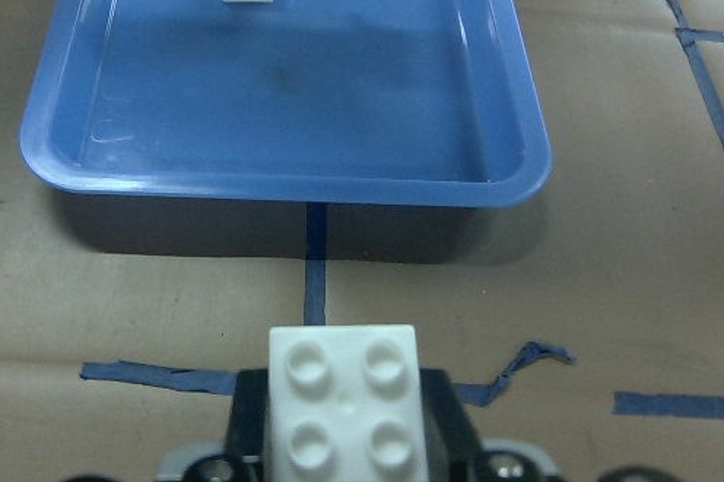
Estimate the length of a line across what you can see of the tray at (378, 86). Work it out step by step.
Physical span ≈ 26.4 cm
Edge pixels: (59, 1), (516, 18)
Apparent span = √((516 − 59)² + (18 − 1)²) = 457 px
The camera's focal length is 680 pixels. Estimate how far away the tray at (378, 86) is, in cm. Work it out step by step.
Depth = focal length × physical span ÷ apparent span = 680 × 26.4 ÷ 457 = 39.3 cm
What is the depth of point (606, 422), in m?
0.295
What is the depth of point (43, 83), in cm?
34.9
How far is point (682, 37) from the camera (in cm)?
44.1
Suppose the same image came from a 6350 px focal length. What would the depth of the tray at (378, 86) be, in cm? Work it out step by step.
Depth = focal length × physical span ÷ apparent span = 6350 × 26.4 ÷ 457 = 366.8 cm
